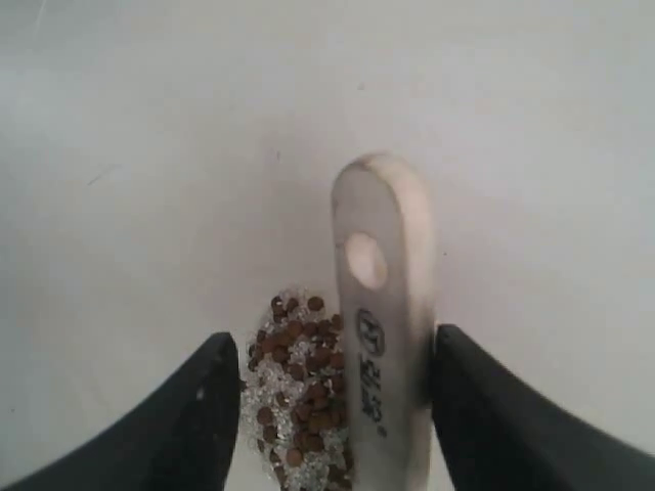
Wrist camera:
At what distance from the camera does the spot at (548,434) appear? -> 7.4 centimetres.
From where this photo was taken, how far away is the spot at (101,76)? -> Looks like 51.2 centimetres.
The spot at (282,155) or the spot at (394,87): which one is nearer the camera? -> The nearer one is the spot at (394,87).
